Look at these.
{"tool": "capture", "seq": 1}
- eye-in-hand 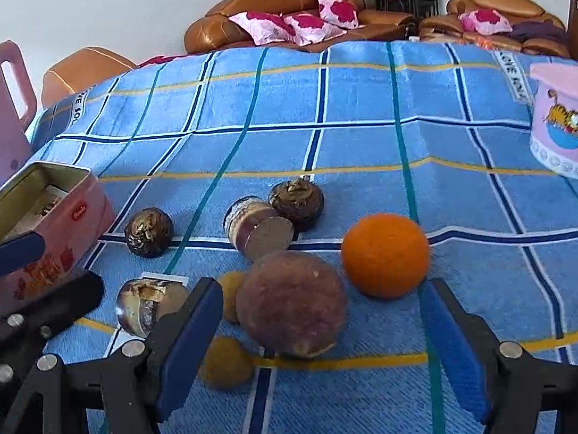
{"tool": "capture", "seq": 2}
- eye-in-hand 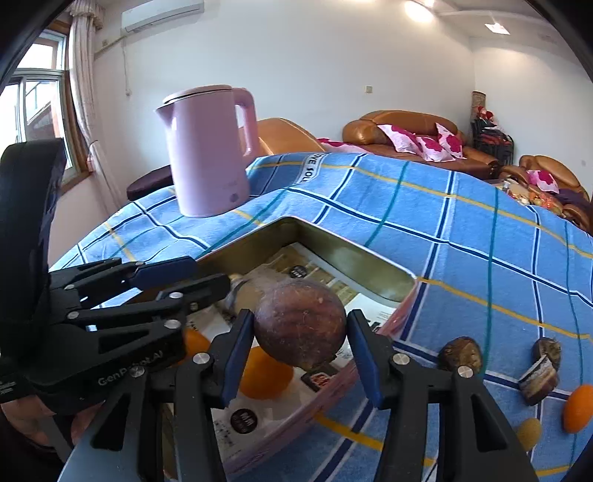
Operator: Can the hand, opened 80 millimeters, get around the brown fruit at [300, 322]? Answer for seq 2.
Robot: Yes
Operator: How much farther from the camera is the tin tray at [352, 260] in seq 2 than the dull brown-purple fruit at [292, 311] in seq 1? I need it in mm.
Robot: 70 millimeters
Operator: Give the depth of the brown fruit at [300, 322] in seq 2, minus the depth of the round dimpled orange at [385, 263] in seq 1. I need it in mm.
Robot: -54 millimeters
